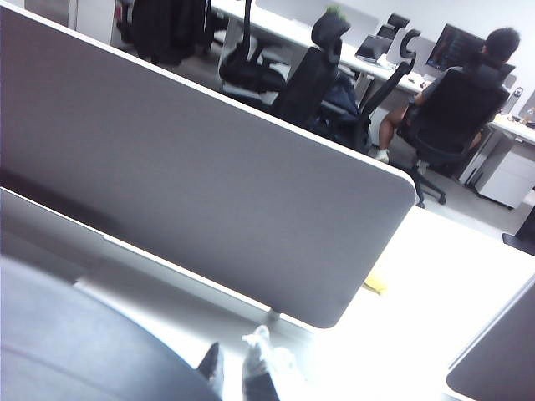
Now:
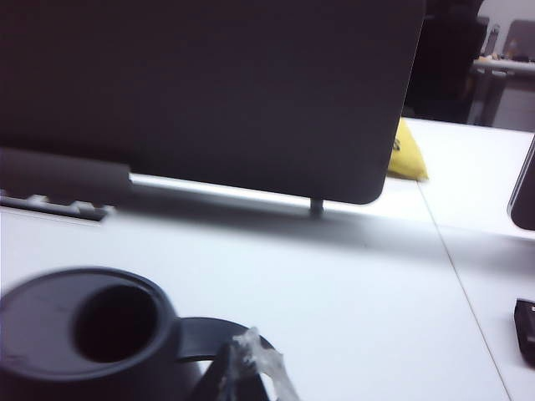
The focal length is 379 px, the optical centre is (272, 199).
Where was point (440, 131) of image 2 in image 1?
[423, 222]
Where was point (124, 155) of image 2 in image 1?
[105, 219]
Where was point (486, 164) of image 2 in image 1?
[451, 280]
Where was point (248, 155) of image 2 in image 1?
[222, 257]
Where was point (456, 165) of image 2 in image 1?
[423, 277]
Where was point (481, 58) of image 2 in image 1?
[498, 115]
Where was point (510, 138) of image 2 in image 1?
[486, 245]
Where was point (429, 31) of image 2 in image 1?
[452, 82]
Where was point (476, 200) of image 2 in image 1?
[427, 333]
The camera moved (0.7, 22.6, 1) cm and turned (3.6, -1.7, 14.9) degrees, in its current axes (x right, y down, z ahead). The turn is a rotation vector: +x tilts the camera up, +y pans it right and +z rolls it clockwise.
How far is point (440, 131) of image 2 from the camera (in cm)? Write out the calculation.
Same point in image 1: (423, 222)
Lens distortion: small
With the camera's turn undone = (423, 222) rotated by (-3.6, 1.7, -14.9) degrees = (440, 204)
Disparity in y = 204 - 131 = 73 px
Pixels from centre = 204 - 199 = 5 px
Depth = (focal length × move down - pixels from centre × move ahead) / disparity = (379 × 22.6 - 5 × 1) / 73 = (8565.4 - 5) / 73 = 8560.4 / 73 = 117.3 cm
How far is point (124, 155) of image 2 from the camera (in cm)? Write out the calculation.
Same point in image 1: (105, 219)
Lens distortion: small
With the camera's turn undone = (105, 219) rotated by (-3.6, 1.7, -14.9) degrees = (130, 283)
Disparity in y = 283 - 155 = 128 px
Pixels from centre = 283 - 199 = 84 px
Depth = (focal length × move down - pixels from centre × move ahead) / disparity = (379 × 22.6 - 84 × 1) / 128 = (8565.4 - 84) / 128 = 8481.4 / 128 = 66.3 cm
